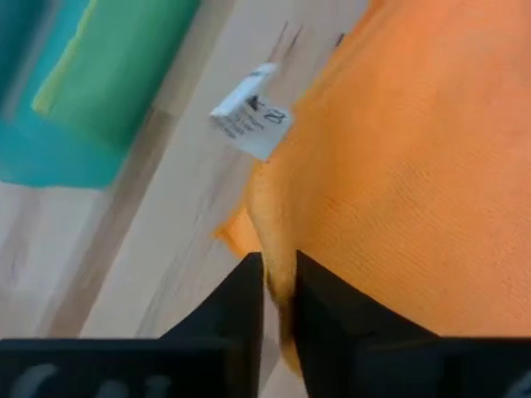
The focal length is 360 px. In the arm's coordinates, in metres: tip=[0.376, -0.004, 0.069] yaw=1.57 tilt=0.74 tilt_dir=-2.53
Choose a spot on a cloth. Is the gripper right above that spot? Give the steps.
Cloth: pixel (421, 184)
Where the gripper would land: (333, 276)
Offset right in the image ~ 0.044 m
Offset up in the image ~ 0.036 m
Image right, in the arm's axes = (cos(yaw), sin(yaw)) = (cos(1.57), sin(1.57)) = (0.001, 1.000)
Image up, in the arm's axes = (-sin(yaw), cos(yaw)) = (-1.000, 0.001)
Move = offset right * image right + offset up * image up = 0.044 * (0.001, 1.000) + 0.036 * (-1.000, 0.001) = (-0.036, 0.044) m
New position = tip + move = (0.376, -0.004) + (-0.036, 0.044) = (0.340, 0.040) m
Distance to move = sqrt((-0.036)**2 + 0.044**2) = 0.057 m
Lined up (within 0.02 m)? 0.057 >= 0.02, so no
